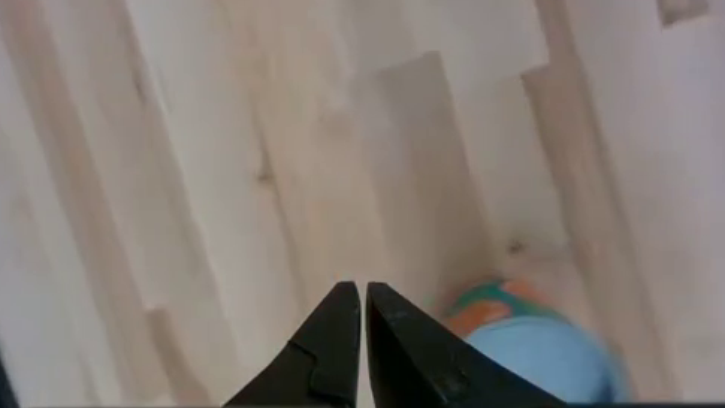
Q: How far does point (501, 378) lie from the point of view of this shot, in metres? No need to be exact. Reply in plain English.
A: The z-distance from the camera to point (501, 378) is 0.07 m.
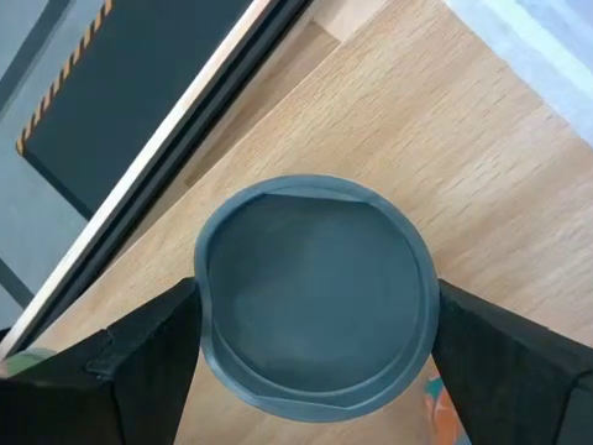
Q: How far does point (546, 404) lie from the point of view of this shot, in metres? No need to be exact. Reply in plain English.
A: The z-distance from the camera to point (546, 404) is 0.06 m.
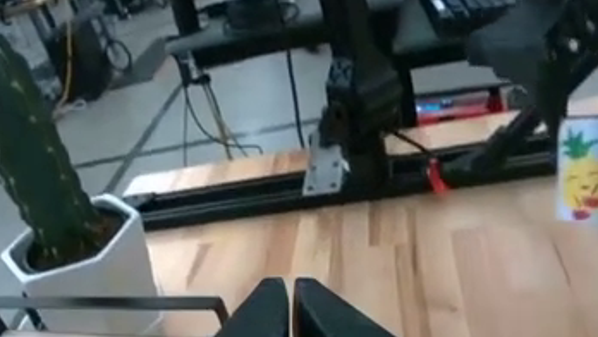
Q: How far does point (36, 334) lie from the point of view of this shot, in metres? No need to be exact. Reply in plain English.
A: The z-distance from the camera to point (36, 334) is 0.39 m.
